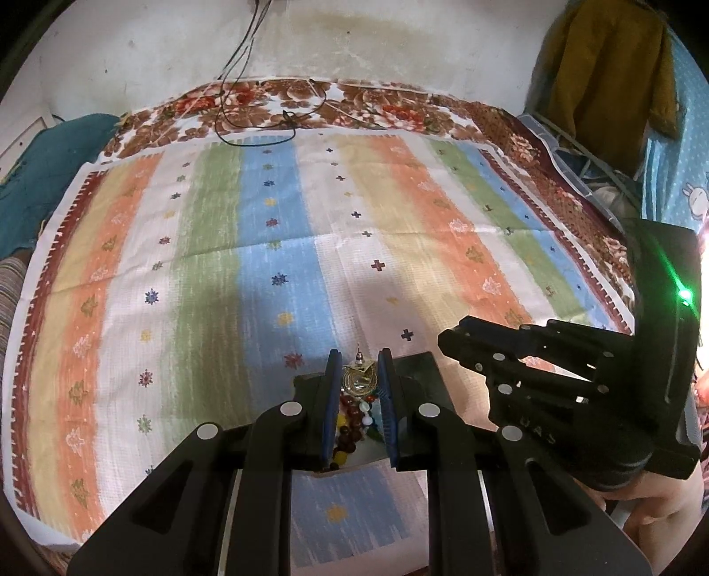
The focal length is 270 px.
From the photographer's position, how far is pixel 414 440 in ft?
0.219

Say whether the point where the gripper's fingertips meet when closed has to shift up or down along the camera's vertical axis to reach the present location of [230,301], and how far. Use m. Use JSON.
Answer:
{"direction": "up", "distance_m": 0.024}

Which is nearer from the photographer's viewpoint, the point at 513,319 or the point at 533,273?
the point at 513,319

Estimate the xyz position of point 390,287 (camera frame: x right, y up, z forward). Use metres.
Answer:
(0.044, 0.007, 0.378)

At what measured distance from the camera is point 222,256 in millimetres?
358

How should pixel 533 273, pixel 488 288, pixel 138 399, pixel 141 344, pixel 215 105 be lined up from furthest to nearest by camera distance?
pixel 215 105 → pixel 533 273 → pixel 488 288 → pixel 141 344 → pixel 138 399

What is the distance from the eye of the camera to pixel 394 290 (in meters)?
0.376

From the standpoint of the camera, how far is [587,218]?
68.9cm

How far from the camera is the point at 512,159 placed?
0.822 meters

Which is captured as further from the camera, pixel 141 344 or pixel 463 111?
pixel 463 111

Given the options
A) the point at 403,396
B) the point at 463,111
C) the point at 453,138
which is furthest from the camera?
the point at 463,111

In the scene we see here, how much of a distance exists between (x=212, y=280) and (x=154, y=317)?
98mm

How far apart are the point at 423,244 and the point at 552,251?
14.46 inches

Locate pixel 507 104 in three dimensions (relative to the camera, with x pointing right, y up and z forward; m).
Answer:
(0.701, 0.891, 0.919)

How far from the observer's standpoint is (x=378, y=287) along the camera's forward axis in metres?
0.374

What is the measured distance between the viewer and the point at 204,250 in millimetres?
359

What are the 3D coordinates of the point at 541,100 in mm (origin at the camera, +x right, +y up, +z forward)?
(869, 917, 832)

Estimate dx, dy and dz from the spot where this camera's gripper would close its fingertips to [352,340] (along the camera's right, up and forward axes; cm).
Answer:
(-0.8, -2.2, 19.4)

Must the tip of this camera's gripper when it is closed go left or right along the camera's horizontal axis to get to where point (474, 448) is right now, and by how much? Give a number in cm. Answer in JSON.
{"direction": "right", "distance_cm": 3.2}

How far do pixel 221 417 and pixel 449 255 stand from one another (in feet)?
1.337

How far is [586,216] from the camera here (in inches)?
27.37

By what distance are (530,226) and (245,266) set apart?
63.8 centimetres

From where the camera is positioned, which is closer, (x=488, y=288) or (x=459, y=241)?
(x=488, y=288)

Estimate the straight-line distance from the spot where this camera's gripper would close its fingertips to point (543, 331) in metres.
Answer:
0.122

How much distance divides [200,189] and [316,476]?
0.505m

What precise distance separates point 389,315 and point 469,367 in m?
0.204

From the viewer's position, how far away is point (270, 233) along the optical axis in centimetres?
39.8
